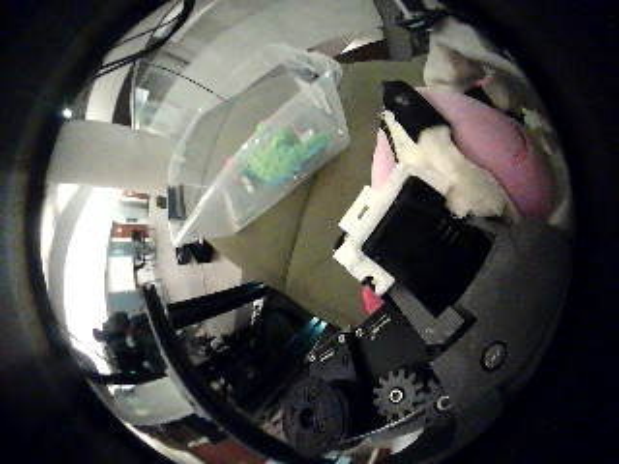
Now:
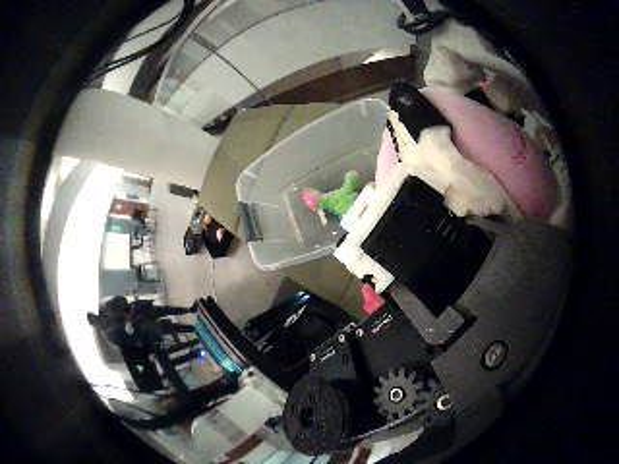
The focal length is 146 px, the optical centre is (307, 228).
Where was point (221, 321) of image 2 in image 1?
[153, 307]
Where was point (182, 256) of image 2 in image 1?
[176, 267]
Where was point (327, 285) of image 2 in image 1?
[266, 268]
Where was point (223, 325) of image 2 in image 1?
[153, 310]
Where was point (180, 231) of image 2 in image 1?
[174, 244]
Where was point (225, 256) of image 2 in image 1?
[210, 261]
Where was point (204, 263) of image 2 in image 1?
[195, 272]
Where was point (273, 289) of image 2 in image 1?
hidden
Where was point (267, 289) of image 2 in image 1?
hidden
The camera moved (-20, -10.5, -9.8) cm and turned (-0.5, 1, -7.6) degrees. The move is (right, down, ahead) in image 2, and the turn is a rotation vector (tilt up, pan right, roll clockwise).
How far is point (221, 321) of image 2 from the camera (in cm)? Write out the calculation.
In image 1: (153, 307)
Lens distortion: too large to triangulate
Depth by eye ≈ 32.2 cm
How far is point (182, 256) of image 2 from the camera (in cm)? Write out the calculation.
In image 1: (176, 267)
Lens distortion: too large to triangulate
Depth by eye ≈ 205.1 cm
